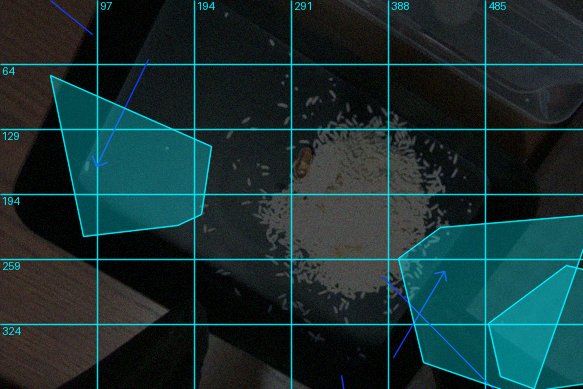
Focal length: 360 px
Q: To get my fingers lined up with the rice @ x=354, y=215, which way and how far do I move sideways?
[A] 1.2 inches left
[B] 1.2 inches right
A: B
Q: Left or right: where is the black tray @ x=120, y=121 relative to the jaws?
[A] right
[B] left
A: B
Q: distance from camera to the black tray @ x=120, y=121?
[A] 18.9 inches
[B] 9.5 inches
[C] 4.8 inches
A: B
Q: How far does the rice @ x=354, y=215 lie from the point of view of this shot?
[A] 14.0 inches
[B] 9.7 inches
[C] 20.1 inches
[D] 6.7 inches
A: B
